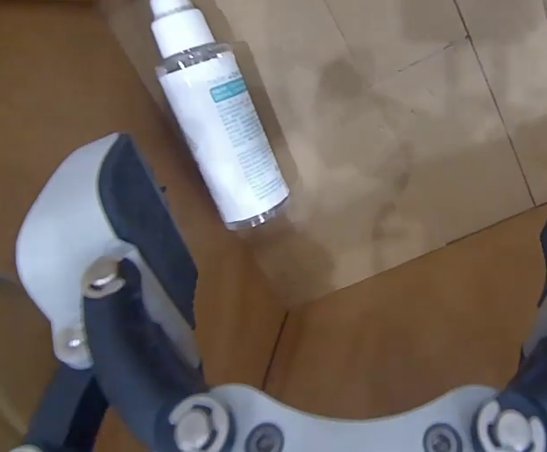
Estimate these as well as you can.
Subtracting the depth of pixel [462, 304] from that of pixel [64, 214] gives -11 centimeters.
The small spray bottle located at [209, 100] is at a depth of 21 centimeters.
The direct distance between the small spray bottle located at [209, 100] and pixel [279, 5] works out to 7 centimeters.
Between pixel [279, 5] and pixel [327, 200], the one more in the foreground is pixel [279, 5].
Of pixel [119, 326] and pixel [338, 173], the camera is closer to pixel [119, 326].
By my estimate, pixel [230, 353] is 24 centimeters from the camera.
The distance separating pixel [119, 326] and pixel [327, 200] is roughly 19 centimeters.
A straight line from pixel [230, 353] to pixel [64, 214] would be 16 centimeters long.
